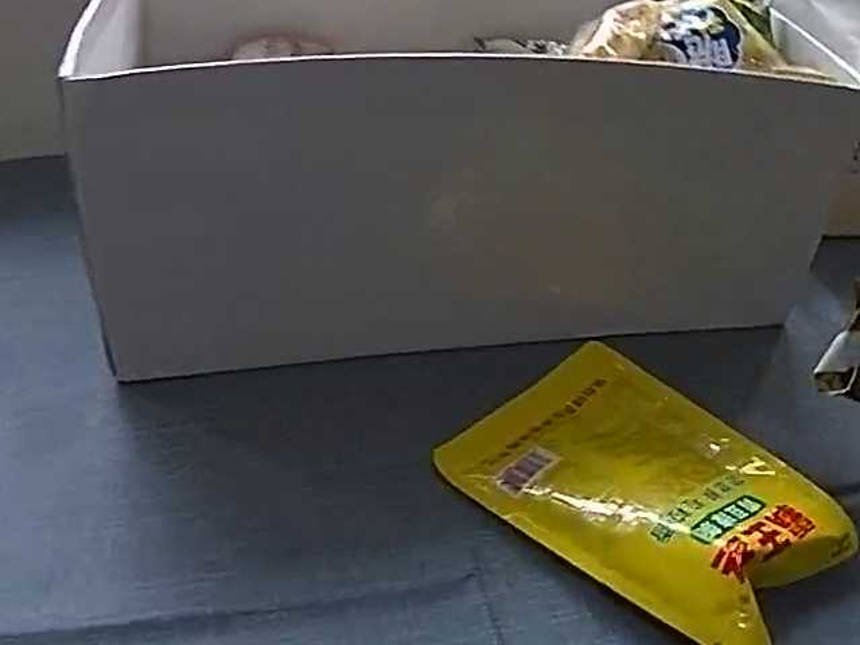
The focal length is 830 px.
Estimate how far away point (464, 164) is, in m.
0.259
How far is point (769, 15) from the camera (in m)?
0.323
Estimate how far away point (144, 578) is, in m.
0.227
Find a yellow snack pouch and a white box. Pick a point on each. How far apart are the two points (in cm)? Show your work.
Yellow snack pouch: pixel (646, 500), depth ≈ 25.8 cm
White box: pixel (454, 205), depth ≈ 27.0 cm
Gap across the image ≈ 11.6 cm
Depth gap = 27.0 - 25.8 = 1.2 cm
Total distance = √(gap across the image² + depth gap²) = √(11.6² + 1.2²) = 11.7 cm
